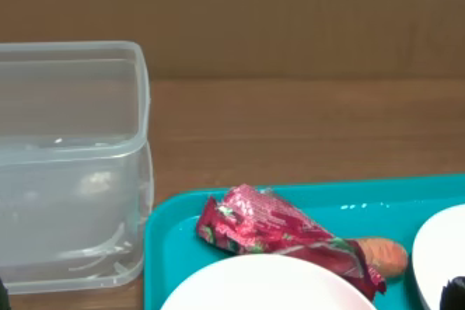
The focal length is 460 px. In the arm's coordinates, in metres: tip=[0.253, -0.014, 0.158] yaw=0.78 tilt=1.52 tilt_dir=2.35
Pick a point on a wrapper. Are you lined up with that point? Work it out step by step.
Wrapper: at (250, 223)
Going straight down, the gripper lands: below the picture
Error right in the picture ~ 0.025 m
Error up in the picture ~ 0.186 m
Picture right, in the arm's axes = (cos(yaw), sin(yaw)) = (cos(0.78), sin(0.78)) = (0.711, 0.703)
Picture up, in the arm's axes = (-sin(yaw), cos(yaw)) = (-0.703, 0.711)
Move = error right * picture right + error up * picture up = 0.025 * (0.711, 0.703) + 0.186 * (-0.703, 0.711) = (-0.113, 0.150) m
Target = tip + move = (0.253, -0.014) + (-0.113, 0.150) = (0.140, 0.136) m
Length of the move = sqrt((-0.113)**2 + 0.150**2) = 0.188 m
Lined up (within 0.02 m)? 0.188 >= 0.02, so no
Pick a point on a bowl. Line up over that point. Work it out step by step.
Bowl: at (262, 309)
Going straight down, the gripper lands: below the picture
Error right in the picture ~ 0.030 m
Error up in the picture ~ 0.117 m
Picture right, in the arm's axes = (cos(yaw), sin(yaw)) = (cos(0.78), sin(0.78)) = (0.711, 0.703)
Picture up, in the arm's axes = (-sin(yaw), cos(yaw)) = (-0.703, 0.711)
Move = error right * picture right + error up * picture up = 0.030 * (0.711, 0.703) + 0.117 * (-0.703, 0.711) = (-0.061, 0.104) m
Target = tip + move = (0.253, -0.014) + (-0.061, 0.104) = (0.192, 0.090) m
Length of the move = sqrt((-0.061)**2 + 0.104**2) = 0.121 m
Lined up to begin with (within 0.02 m)? 0.121 >= 0.02, so no
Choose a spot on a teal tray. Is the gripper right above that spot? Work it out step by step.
Teal tray: at (384, 208)
Going straight down, the gripper lands: below the picture
Error right in the picture ~ 0.144 m
Error up in the picture ~ 0.240 m
Picture right, in the arm's axes = (cos(yaw), sin(yaw)) = (cos(0.78), sin(0.78)) = (0.711, 0.703)
Picture up, in the arm's axes = (-sin(yaw), cos(yaw)) = (-0.703, 0.711)
Move = error right * picture right + error up * picture up = 0.144 * (0.711, 0.703) + 0.240 * (-0.703, 0.711) = (-0.066, 0.272) m
Target = tip + move = (0.253, -0.014) + (-0.066, 0.272) = (0.187, 0.258) m
Length of the move = sqrt((-0.066)**2 + 0.272**2) = 0.280 m
Lined up (within 0.02 m)? 0.280 >= 0.02, so no
